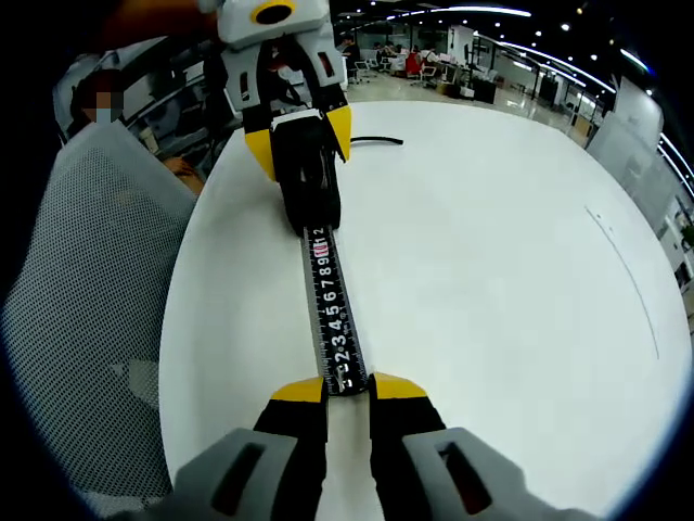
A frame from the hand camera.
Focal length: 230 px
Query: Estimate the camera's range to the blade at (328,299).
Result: It's about 14.6 cm away.
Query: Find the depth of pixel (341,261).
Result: 17.8 cm, roughly.
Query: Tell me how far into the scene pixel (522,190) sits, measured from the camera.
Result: 23.2 cm or so.
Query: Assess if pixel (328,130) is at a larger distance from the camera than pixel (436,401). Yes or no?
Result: Yes.
